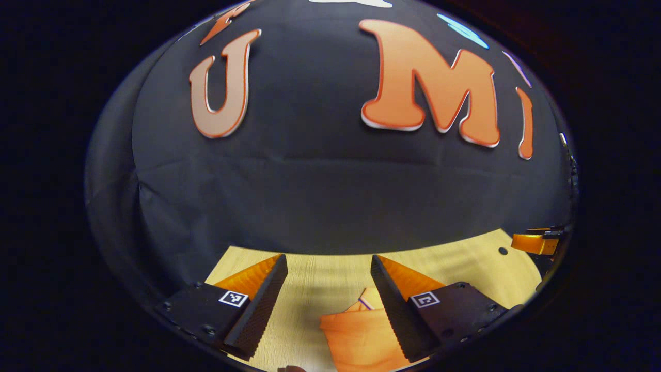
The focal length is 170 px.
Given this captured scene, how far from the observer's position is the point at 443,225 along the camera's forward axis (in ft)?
1.22

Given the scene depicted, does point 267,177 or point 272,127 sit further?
point 267,177

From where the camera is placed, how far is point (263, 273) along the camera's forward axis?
10.2 centimetres

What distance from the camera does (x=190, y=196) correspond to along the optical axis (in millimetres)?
337

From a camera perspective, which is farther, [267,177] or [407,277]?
[267,177]

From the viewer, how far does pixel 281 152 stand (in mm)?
286

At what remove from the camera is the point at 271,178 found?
1.029 feet

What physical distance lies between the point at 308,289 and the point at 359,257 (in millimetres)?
179

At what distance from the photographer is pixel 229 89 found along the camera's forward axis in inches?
8.51

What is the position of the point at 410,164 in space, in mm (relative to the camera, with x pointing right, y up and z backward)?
(156, 58, -295)

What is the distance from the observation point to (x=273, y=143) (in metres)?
0.28

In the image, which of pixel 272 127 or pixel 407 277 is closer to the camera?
pixel 407 277

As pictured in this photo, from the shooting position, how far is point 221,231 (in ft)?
1.28

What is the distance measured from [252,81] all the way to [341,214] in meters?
0.36

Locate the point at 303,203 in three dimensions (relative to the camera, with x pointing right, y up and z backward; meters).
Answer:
(-0.057, -0.032, -0.340)

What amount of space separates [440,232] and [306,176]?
1.314ft

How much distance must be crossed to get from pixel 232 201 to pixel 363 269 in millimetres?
383

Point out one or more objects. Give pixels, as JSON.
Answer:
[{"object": "shirt", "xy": [361, 339]}]
